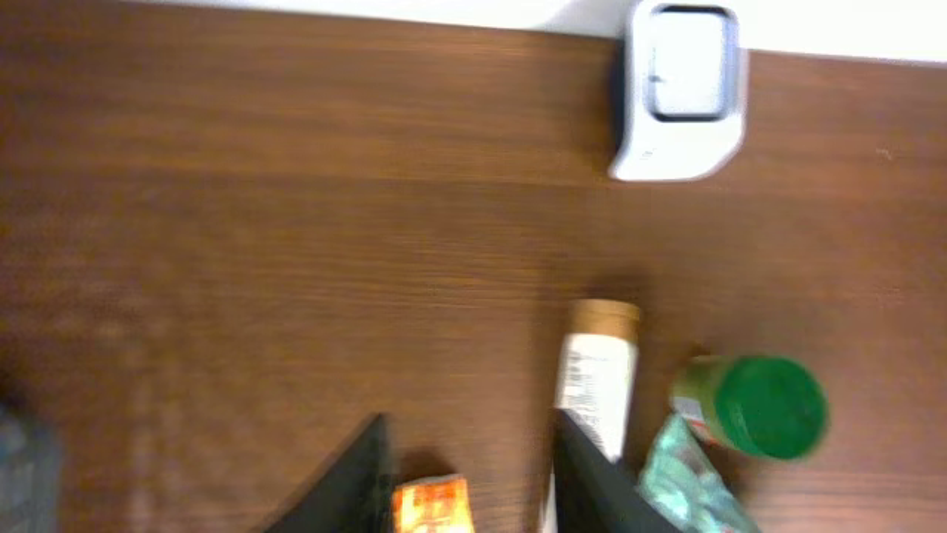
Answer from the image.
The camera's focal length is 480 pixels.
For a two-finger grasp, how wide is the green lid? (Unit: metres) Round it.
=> 0.07 m
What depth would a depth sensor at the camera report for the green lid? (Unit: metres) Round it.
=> 0.31 m
